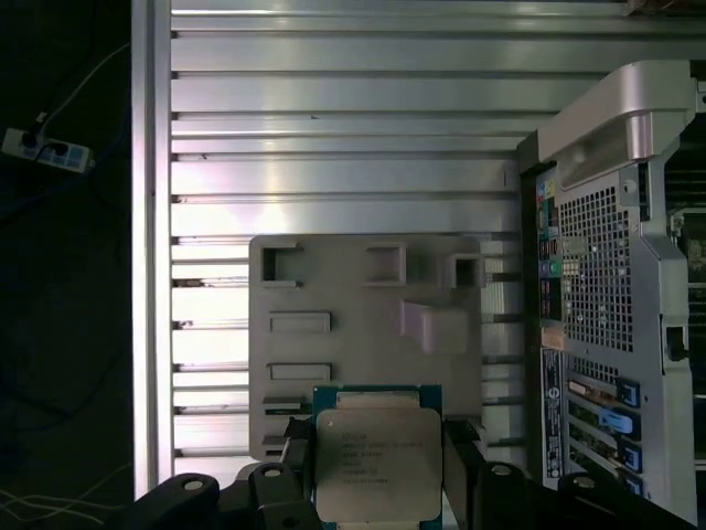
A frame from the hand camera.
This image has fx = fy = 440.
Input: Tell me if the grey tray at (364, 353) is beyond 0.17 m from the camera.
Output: yes
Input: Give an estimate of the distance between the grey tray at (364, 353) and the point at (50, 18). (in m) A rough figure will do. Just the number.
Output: 1.42
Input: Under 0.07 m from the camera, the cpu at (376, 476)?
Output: no
